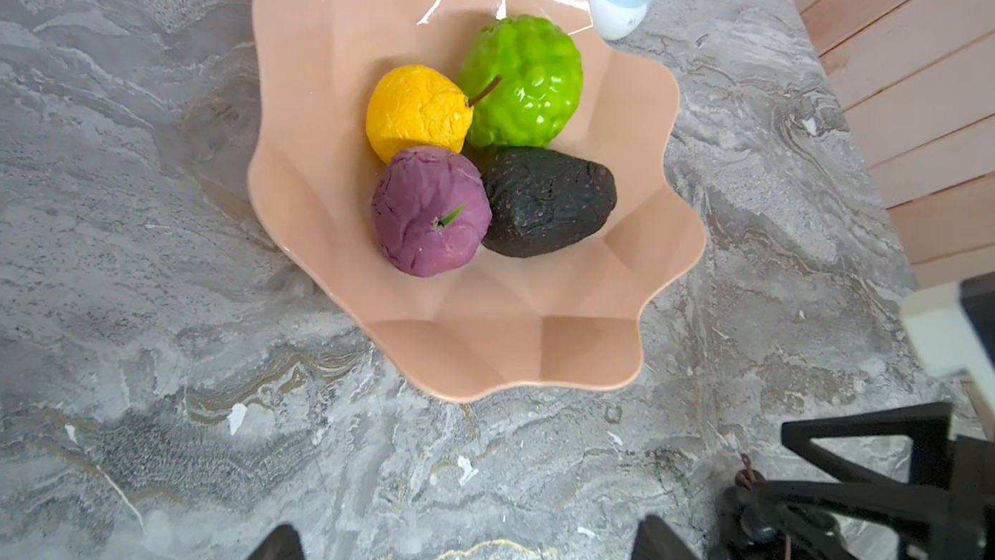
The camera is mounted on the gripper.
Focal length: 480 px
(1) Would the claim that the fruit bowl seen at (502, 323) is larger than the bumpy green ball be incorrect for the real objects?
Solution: no
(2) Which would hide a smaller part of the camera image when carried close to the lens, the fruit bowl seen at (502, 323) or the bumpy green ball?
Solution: the bumpy green ball
